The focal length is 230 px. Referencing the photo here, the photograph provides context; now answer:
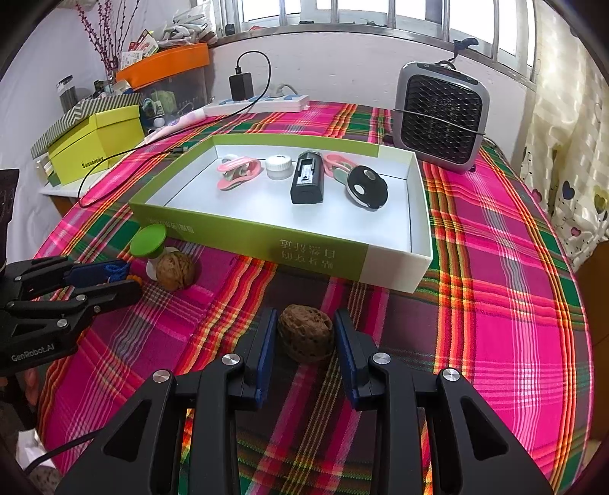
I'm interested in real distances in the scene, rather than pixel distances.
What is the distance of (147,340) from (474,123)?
36.7 cm

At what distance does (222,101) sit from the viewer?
0.463 metres

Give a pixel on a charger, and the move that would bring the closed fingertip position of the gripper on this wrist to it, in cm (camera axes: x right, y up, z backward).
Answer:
(241, 87), offset (-13.5, 40.5, -27.6)

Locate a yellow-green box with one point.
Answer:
(95, 147)

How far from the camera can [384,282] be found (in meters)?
0.138

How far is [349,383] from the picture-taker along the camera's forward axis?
2.88 inches

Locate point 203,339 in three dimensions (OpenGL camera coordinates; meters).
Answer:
(-0.059, -0.050, -0.125)

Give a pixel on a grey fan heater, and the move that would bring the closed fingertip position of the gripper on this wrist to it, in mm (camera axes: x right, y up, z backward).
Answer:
(442, 114), offset (159, 198, -68)

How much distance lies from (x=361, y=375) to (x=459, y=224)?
17.9 centimetres

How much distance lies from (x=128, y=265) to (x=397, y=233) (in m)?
0.223

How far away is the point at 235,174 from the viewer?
0.710 ft

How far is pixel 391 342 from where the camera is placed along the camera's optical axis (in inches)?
4.75

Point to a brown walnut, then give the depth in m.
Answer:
(306, 339), 0.101 m

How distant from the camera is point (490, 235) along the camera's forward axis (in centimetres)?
16.9

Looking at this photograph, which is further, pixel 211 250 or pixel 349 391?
pixel 211 250

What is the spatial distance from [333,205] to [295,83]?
52.0cm

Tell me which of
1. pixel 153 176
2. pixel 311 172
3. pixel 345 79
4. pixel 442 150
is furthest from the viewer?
pixel 345 79

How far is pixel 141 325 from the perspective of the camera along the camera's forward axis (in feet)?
0.427

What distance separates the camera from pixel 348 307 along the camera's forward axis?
0.449 ft

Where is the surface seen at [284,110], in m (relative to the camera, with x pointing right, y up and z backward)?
(-0.037, 0.292, -0.407)

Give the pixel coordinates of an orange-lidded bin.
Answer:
(168, 69)

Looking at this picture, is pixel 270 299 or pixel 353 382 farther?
pixel 270 299
